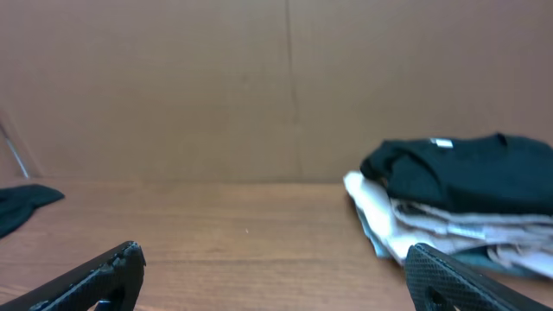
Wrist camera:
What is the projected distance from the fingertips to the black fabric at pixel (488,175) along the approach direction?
~22 cm.
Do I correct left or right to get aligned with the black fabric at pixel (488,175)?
Right.
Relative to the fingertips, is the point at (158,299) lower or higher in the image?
Lower.
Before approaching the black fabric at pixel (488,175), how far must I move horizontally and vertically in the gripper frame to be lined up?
25 cm right and 9 cm down.
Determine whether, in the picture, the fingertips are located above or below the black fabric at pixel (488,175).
Below.
